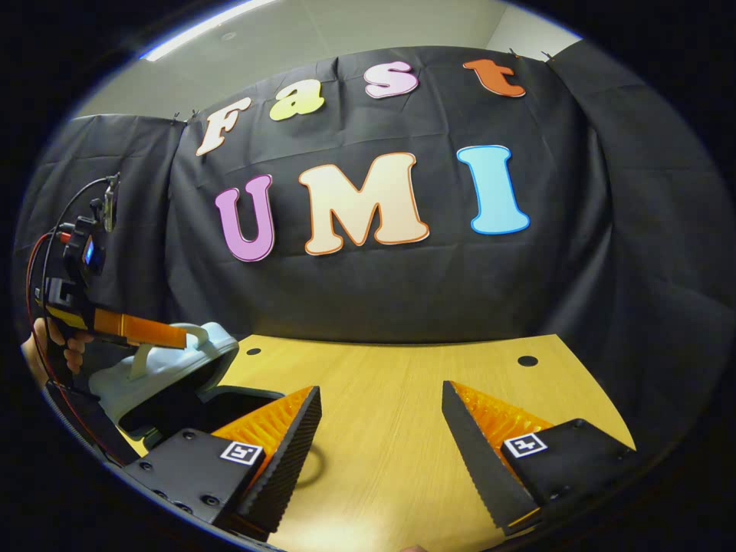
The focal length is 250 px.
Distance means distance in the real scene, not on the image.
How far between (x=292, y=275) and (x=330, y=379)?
38.7cm

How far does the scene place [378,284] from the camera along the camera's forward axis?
0.716 meters

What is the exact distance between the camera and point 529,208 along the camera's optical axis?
0.582 metres

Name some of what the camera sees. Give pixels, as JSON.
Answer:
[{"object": "suitcase", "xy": [152, 379]}]

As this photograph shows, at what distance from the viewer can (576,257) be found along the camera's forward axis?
57.3 cm

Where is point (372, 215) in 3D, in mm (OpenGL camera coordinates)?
(13, 199, -685)

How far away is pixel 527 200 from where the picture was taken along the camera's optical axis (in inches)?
22.82

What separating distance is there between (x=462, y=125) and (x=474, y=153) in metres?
0.123

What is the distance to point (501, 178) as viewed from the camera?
58.9 centimetres

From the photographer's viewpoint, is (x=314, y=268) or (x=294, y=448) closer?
(x=294, y=448)

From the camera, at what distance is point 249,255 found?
2.555 ft

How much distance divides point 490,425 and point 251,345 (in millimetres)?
945

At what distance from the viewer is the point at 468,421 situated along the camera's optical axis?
9.2 cm

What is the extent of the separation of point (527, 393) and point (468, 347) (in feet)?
0.887

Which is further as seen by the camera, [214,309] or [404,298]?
[214,309]

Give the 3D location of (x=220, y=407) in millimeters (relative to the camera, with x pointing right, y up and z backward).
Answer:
(-334, -327, -398)

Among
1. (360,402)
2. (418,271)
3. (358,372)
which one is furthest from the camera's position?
(418,271)

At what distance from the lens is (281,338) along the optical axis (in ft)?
2.843
